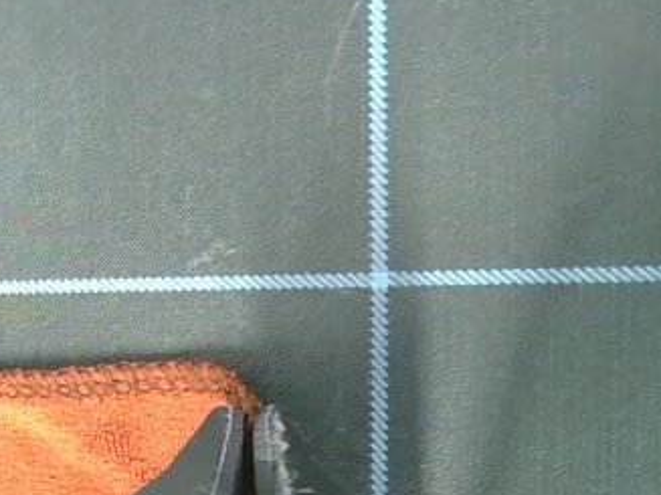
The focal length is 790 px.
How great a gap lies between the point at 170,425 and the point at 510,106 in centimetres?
8.8

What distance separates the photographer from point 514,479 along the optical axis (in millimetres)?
146

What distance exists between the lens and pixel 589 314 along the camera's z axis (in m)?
0.145

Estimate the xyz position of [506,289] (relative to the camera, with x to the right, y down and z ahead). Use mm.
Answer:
(32, 8, 147)

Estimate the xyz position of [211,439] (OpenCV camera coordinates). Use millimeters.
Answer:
(-18, 30, 119)

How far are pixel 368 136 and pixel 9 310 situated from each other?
8.3 cm

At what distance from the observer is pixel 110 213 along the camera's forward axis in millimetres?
160

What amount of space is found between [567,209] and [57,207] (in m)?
0.100

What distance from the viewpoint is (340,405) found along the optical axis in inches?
5.95

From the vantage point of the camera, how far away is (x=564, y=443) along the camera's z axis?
0.474ft

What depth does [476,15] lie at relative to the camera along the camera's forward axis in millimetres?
150

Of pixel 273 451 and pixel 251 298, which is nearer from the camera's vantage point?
pixel 273 451

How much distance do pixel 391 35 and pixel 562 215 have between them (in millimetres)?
45

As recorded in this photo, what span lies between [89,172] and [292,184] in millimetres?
42

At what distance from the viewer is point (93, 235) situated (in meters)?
0.160

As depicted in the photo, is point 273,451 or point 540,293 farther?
point 540,293

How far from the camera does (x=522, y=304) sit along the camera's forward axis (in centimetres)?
14.7

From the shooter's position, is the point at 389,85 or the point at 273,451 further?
the point at 389,85

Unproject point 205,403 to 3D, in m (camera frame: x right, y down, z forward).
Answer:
(-0.025, 0.031, 0.152)

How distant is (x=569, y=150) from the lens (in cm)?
14.7

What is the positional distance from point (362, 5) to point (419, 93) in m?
0.020
